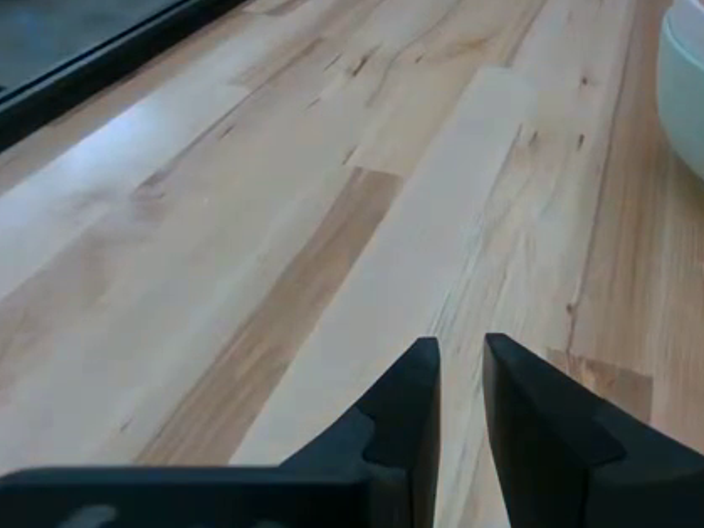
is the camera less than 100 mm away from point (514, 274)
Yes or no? No.
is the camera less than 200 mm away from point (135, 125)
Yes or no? No.
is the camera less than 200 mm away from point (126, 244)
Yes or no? No.
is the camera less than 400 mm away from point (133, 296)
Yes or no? Yes.
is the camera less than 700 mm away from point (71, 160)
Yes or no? Yes.
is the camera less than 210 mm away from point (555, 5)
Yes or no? No.
